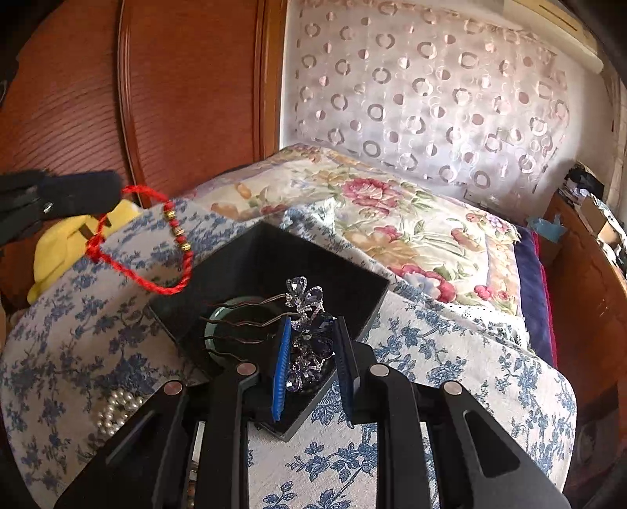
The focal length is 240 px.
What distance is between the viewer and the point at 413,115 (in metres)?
1.46

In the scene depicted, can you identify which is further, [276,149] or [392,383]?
[276,149]

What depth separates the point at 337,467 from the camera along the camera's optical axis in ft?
0.39

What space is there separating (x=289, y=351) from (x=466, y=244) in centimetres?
93.6

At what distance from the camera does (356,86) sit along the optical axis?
4.959 ft

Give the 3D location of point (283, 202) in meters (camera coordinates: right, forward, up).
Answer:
(-0.107, 0.895, 0.234)

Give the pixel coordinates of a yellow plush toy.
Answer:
[66, 243]

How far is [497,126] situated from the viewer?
1142mm

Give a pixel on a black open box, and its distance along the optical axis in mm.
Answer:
[354,292], 184 mm

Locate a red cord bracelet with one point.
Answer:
(172, 250)

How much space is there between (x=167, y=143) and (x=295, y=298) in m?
0.96

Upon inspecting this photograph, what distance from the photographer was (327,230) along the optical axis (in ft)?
2.04

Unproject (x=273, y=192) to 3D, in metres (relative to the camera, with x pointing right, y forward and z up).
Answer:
(-0.153, 0.916, 0.283)

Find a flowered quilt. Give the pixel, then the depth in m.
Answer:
[392,204], 0.960 m

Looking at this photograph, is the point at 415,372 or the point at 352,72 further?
the point at 352,72

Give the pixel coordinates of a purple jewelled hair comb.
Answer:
(306, 309)

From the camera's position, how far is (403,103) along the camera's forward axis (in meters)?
1.44

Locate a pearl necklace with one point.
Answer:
[116, 410]

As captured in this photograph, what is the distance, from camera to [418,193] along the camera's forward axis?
106.1 centimetres

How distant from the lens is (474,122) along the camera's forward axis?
1233 millimetres

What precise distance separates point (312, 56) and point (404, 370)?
7.358 ft

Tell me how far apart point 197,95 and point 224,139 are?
11.23 inches
